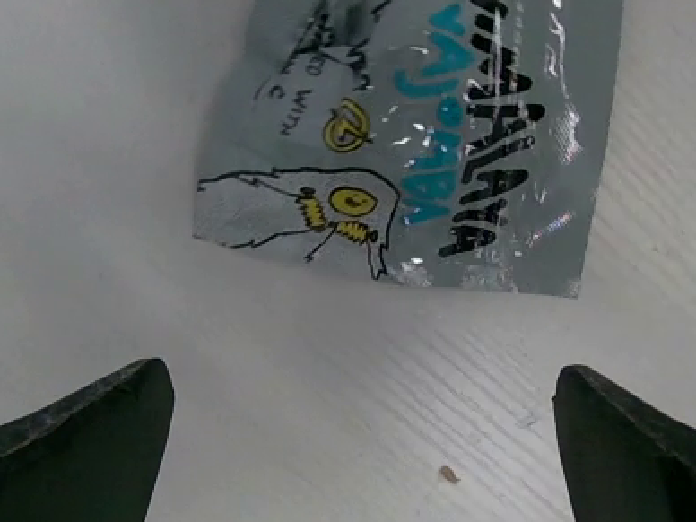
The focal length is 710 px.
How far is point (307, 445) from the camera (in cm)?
21.1
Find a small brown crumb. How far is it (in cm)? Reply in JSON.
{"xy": [445, 474], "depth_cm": 21.1}
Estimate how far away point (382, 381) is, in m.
0.20
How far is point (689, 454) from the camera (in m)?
0.09
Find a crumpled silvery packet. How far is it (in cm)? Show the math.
Position in the image: (424, 115)
Edge pixels: (228, 74), (608, 120)
Size in the image = sqrt((608 - 228)^2 + (120 - 74)^2) = 383 px
Physical size ≈ 9.7 cm
Distance = focal length * physical size / size in the image = 710 * 9.7 / 383 = 18.0 cm
